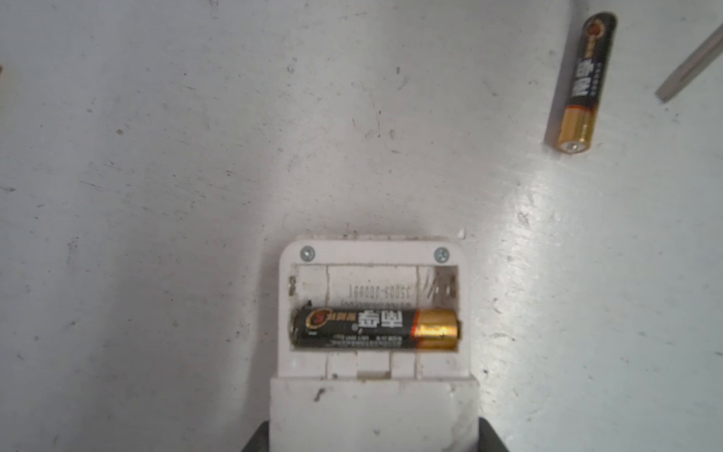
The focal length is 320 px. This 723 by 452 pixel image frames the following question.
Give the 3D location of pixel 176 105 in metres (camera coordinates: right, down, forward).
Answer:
(-0.067, -0.040, 0.121)

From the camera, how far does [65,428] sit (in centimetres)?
10.8

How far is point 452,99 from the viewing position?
119mm

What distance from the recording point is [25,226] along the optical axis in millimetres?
117

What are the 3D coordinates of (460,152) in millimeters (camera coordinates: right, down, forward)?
(35, -24, 116)

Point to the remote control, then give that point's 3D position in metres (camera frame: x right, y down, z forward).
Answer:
(374, 437), at (0.003, 0.051, 0.077)

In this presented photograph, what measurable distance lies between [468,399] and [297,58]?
0.12 metres

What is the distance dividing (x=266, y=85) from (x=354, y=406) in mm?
105

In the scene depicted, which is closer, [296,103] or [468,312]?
[468,312]

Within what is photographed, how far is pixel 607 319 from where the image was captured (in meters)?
0.11

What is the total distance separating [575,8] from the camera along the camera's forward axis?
12.2cm

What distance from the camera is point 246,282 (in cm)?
11.2

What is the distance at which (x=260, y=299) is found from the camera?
0.11m

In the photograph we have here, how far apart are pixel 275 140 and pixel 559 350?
0.12 meters

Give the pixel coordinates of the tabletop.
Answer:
(217,141)

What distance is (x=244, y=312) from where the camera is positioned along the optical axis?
111 mm

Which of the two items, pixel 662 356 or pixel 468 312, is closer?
pixel 468 312

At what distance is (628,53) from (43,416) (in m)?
0.24
